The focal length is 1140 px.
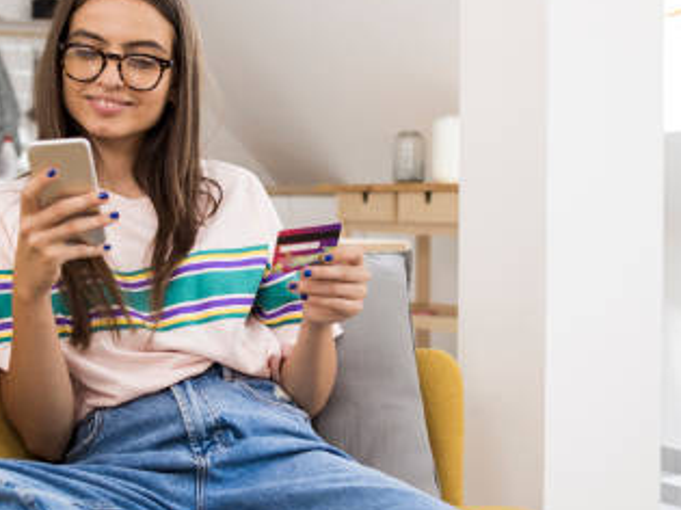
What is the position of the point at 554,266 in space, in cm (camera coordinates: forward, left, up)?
(188, -35, -2)

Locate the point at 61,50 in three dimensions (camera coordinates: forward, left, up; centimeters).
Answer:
(161, 40, 29)

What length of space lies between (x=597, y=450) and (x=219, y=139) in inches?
159

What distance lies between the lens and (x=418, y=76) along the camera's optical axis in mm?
4286

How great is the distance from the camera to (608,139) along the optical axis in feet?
6.40

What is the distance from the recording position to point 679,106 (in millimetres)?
3820

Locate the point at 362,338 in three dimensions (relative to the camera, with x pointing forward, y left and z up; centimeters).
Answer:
(178, -3, -13)

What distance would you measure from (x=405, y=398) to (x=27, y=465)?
2.11ft

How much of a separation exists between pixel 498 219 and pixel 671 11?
7.22 feet

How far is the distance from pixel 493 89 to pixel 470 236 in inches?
10.1

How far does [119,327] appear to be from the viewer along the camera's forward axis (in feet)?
4.96

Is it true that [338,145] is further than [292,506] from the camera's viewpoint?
Yes

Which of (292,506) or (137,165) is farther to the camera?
(137,165)

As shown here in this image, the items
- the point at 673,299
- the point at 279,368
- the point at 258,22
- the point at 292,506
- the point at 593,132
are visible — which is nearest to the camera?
the point at 292,506

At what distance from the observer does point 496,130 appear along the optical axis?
197cm

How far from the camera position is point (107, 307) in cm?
150

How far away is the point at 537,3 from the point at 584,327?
538 mm

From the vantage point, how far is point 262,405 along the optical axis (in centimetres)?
151

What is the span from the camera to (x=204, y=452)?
1390 mm

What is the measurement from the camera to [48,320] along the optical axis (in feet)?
4.41

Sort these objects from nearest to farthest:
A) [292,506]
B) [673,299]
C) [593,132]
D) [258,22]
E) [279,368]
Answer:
[292,506] < [279,368] < [593,132] < [673,299] < [258,22]

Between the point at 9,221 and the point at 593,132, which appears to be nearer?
the point at 9,221

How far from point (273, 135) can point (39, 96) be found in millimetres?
3794
